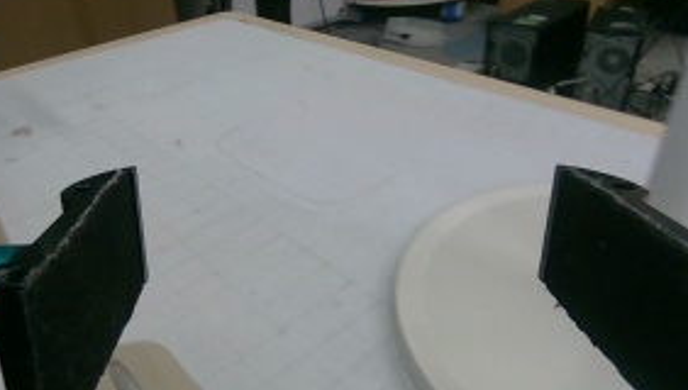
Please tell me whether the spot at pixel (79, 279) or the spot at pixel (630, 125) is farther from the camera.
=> the spot at pixel (630, 125)
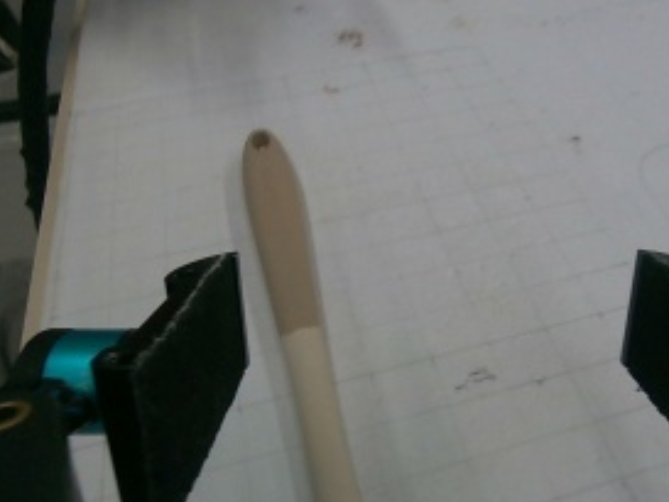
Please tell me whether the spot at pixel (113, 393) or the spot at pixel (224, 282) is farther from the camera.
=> the spot at pixel (224, 282)
